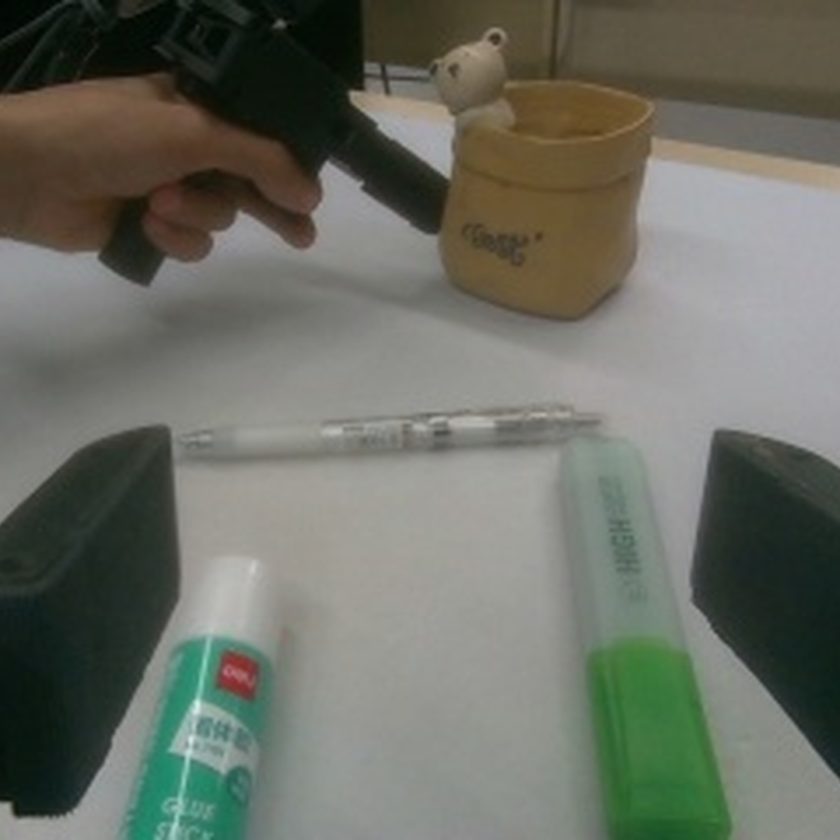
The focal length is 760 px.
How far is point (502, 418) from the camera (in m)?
0.266
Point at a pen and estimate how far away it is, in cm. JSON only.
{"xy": [512, 425], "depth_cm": 26.5}
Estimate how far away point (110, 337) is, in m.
0.340
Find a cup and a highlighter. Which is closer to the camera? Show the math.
Cup: pixel (551, 173), depth ≈ 28.2 cm
Highlighter: pixel (652, 743), depth ≈ 15.9 cm
Depths: 15.9 < 28.2
Closer to the camera: highlighter
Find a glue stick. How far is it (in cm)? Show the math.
Pixel: (201, 764)
Opposite edges: (161, 692), (263, 715)
Apparent size = √((263 − 161)² + (715 − 692)²) = 105 px
Actual size ≈ 2.3 cm
Depth = focal length × actual size ÷ apparent size = 760 × 2.3 ÷ 105 = 16.6 cm
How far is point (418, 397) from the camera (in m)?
0.288
